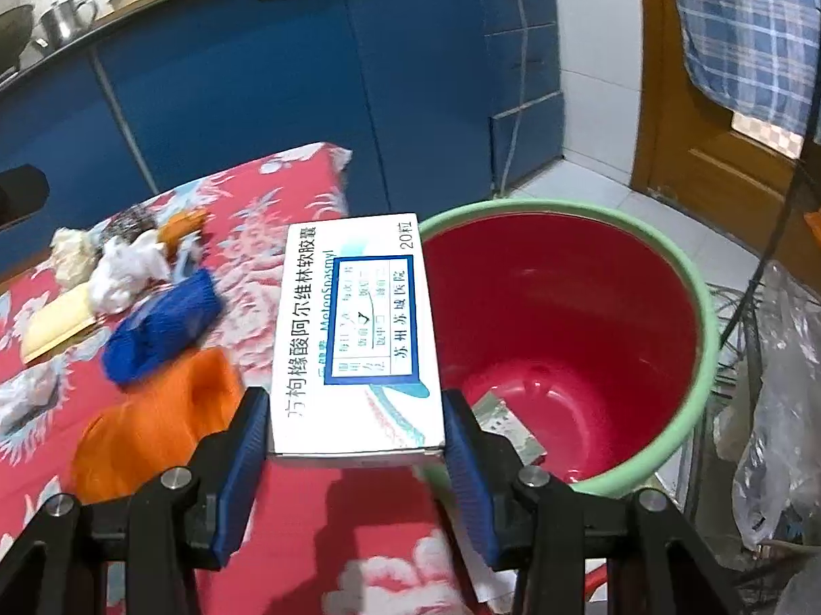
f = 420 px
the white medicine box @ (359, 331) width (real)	4.9 cm
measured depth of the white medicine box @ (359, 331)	12.5 cm
